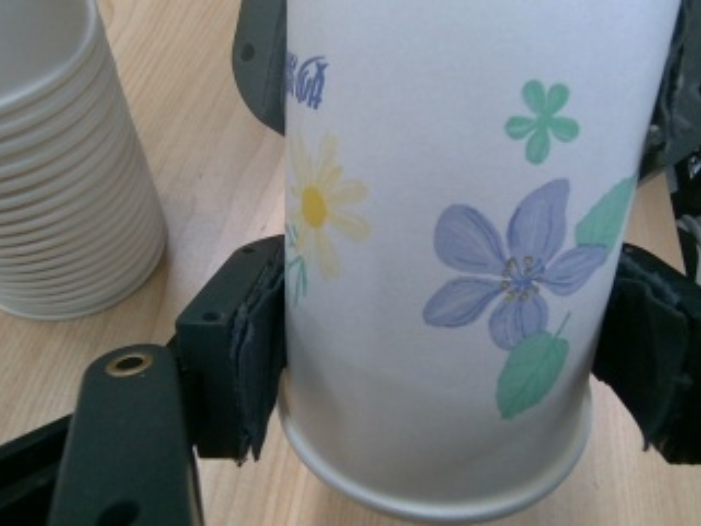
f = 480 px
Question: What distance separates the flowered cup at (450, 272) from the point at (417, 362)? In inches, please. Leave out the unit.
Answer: 0.6

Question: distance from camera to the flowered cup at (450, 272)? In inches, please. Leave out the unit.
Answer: 2.5

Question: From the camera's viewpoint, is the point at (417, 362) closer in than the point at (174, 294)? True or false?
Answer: True.

